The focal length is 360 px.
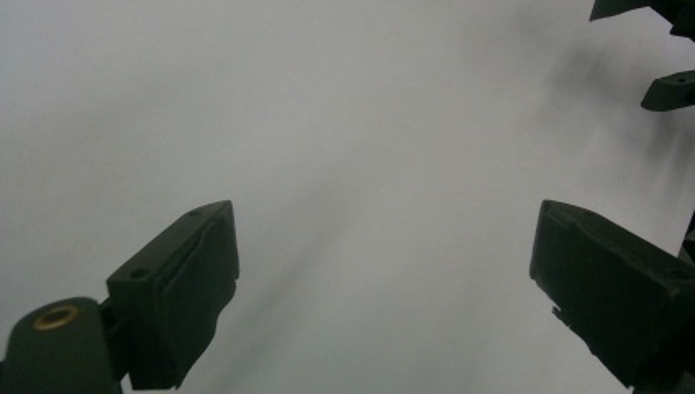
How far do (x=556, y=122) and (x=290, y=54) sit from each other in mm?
207

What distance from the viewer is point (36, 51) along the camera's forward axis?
177 mm

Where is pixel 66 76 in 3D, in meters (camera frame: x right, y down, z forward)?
(-0.140, -0.060, 0.175)

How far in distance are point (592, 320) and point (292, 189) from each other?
138 mm

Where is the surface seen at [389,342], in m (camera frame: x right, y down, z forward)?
(0.019, 0.066, 0.163)

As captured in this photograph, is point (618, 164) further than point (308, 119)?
Yes

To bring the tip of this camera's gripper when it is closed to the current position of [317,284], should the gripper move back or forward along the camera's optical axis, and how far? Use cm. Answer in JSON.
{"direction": "forward", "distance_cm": 5.1}

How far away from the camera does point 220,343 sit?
14.3cm

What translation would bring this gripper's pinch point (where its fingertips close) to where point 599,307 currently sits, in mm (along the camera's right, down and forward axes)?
(42, 15, -41)

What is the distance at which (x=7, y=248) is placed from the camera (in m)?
0.137

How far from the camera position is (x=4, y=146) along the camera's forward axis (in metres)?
0.153

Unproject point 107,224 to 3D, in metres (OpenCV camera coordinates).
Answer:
(-0.103, 0.011, 0.151)

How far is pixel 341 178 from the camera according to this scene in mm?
195

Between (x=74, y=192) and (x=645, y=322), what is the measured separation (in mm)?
195

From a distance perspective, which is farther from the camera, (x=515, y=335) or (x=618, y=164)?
(x=618, y=164)

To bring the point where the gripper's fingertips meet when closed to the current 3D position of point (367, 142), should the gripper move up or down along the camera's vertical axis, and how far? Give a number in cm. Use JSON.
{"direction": "up", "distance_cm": 4.0}

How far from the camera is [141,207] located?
15.8cm

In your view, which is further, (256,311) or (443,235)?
(443,235)

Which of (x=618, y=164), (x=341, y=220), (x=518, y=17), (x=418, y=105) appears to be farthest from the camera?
(x=518, y=17)

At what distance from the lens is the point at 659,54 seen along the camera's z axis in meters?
0.380

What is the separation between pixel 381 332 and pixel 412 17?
0.774 ft

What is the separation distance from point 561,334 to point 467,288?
59 millimetres

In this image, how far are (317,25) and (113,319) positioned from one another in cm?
22.8

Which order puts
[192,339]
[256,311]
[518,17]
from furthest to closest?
1. [518,17]
2. [256,311]
3. [192,339]

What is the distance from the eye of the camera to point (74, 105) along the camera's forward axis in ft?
0.556

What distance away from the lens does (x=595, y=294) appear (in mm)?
74

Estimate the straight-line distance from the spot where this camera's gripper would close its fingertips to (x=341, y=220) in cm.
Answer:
7.1
